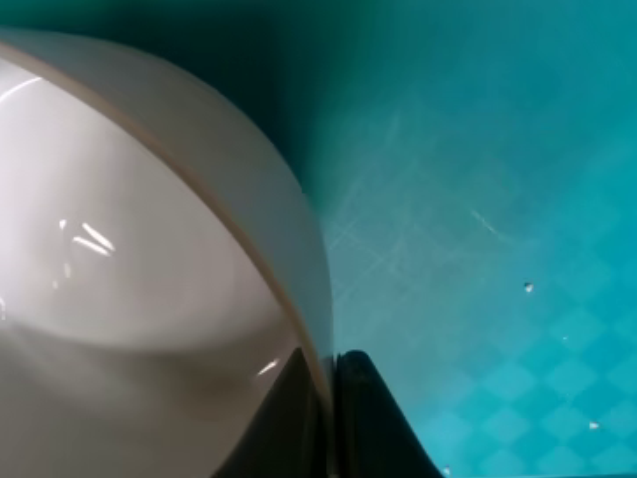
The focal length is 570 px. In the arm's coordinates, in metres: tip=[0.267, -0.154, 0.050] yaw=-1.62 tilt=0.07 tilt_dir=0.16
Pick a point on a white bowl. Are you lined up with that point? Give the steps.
White bowl: at (51, 283)
Going straight down, the gripper lands at: (331, 226)
Offset right in the image ≈ -0.069 m
Offset up in the image ≈ -0.012 m
Image right, in the arm's axes = (cos(yaw), sin(yaw)) = (cos(-1.62), sin(-1.62)) = (-0.049, -0.999)
Image up, in the arm's axes = (-sin(yaw), cos(yaw)) = (0.999, -0.049)
Move = offset right × image right + offset up × image up = -0.069 × (-0.049, -0.999) + (-0.012) × (0.999, -0.049) = (-0.009, 0.070) m
New position = tip + move = (0.267, -0.154) + (-0.009, 0.070) = (0.258, -0.084) m
Distance to move = √((-0.009)² + 0.070²) = 0.071 m
Lined up (within 0.02 m)? 0.071 ≥ 0.02, so no
